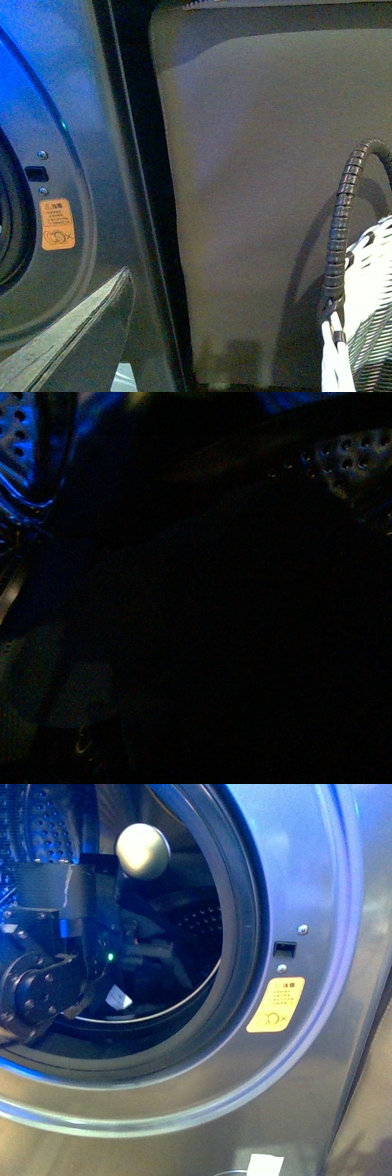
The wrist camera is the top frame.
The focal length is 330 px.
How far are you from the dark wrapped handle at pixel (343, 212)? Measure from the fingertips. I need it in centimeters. 11.4 cm.
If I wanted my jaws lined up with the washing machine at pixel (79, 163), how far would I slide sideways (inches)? Left by 6.0 in.
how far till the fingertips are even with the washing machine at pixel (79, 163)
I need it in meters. 0.202 m.
